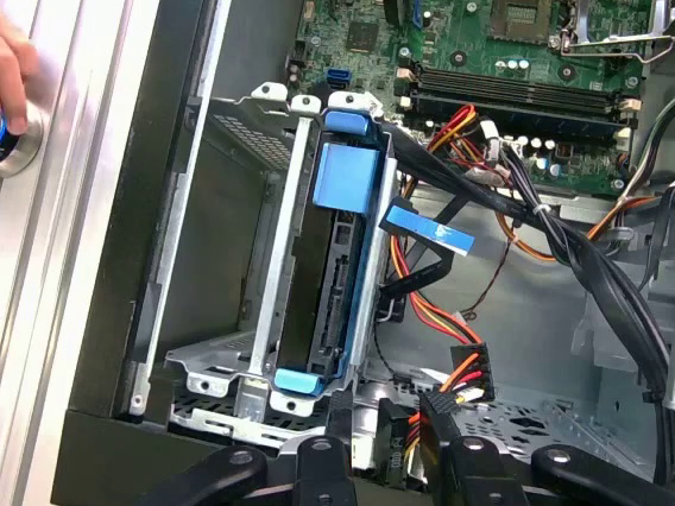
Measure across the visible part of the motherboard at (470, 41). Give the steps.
Real size ≈ 24.0 cm
Endpoints: (303, 12), (641, 72)
Apparent size = √((641 - 303)² + (72 - 12)²) = 343 px
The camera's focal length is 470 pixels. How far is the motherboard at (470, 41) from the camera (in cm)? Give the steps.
Depth = focal length × real size / apparent size = 470 × 24.0 / 343 = 32.9 cm
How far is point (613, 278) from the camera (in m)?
0.223
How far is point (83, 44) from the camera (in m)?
0.388
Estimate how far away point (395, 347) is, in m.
0.335
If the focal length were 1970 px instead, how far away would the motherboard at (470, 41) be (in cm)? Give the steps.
Depth = focal length × real size / apparent size = 1970 × 24.0 / 343 = 137.8 cm
